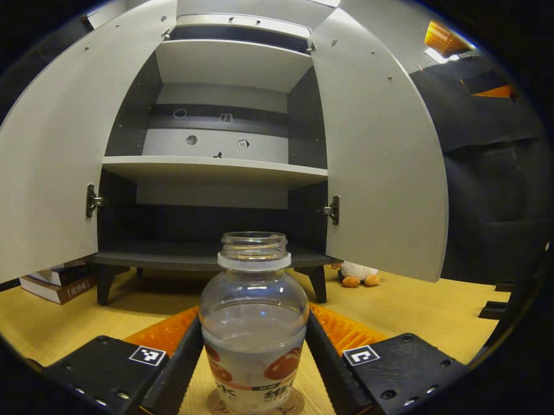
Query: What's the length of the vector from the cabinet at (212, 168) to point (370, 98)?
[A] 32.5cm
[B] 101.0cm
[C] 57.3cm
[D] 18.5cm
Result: A
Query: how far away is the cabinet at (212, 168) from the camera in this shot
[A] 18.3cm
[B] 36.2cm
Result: B
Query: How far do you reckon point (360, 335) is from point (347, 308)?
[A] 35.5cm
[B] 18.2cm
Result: A
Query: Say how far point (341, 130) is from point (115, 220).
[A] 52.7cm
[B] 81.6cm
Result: A
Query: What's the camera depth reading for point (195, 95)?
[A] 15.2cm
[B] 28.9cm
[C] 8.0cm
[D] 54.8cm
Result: D
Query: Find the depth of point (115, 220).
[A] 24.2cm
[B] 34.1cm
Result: B
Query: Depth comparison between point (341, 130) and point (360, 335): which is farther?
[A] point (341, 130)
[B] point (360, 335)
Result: A
